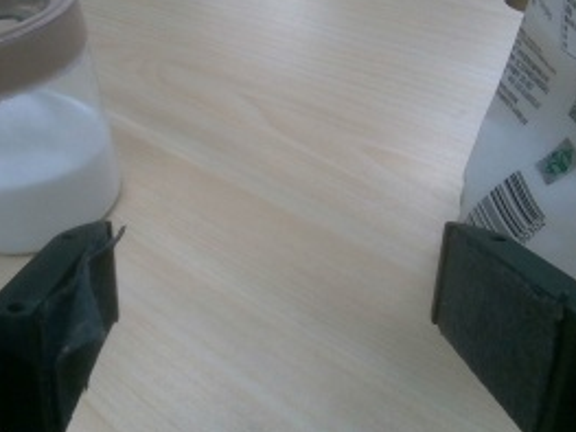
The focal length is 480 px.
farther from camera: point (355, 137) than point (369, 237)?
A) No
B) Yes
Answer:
B)
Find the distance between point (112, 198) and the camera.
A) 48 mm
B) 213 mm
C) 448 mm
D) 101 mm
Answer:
B)
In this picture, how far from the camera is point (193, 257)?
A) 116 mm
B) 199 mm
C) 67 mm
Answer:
B)
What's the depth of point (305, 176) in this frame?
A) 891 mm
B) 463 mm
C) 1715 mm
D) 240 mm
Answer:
D)
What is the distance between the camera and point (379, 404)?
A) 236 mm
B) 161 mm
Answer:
B)
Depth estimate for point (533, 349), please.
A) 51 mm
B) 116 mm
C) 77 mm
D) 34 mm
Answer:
C)
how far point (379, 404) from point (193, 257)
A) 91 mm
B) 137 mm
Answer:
A)
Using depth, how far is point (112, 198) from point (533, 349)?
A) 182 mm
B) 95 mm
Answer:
A)
